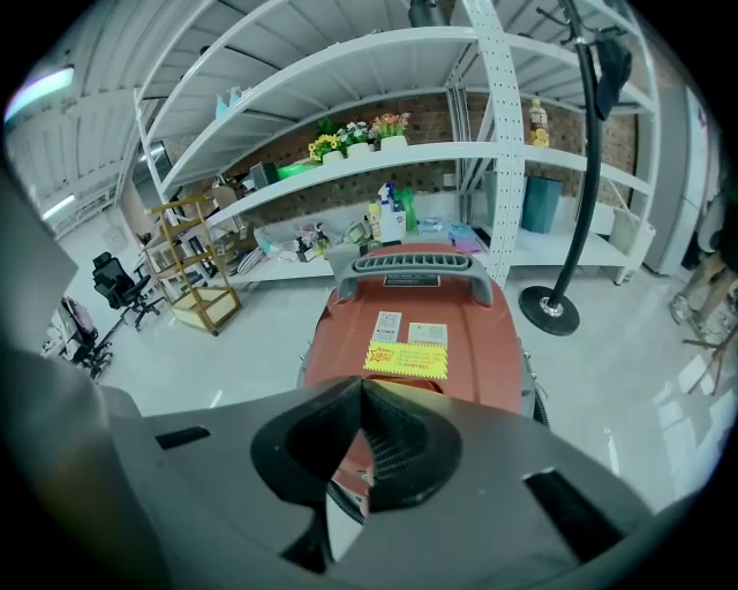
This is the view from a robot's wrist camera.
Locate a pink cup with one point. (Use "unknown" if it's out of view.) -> unknown
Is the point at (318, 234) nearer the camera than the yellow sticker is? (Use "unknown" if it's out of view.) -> Nope
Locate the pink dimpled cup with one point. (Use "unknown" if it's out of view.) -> unknown
